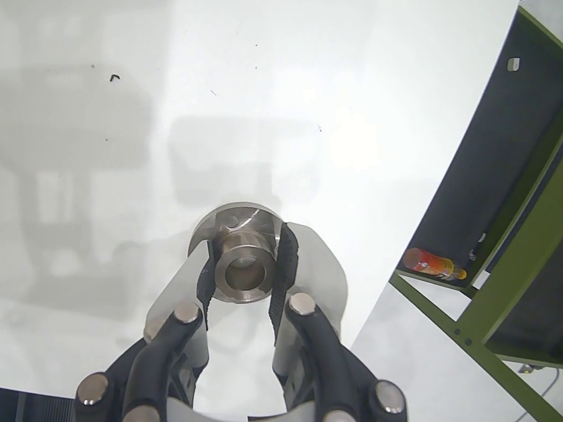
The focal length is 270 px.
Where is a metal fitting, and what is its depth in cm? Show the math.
Position in the image: (243, 232)
Endpoints: (226, 301), (239, 203)
Size in pixels = √((239 - 226)² + (301 - 203)²) = 99 px
Physical size ≈ 4.7 cm
Distance = focal length · physical size / size in pixels = 270 · 4.7 / 99 = 12.8 cm
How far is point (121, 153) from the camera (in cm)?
11.7
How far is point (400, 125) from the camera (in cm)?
12.4
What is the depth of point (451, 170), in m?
0.650
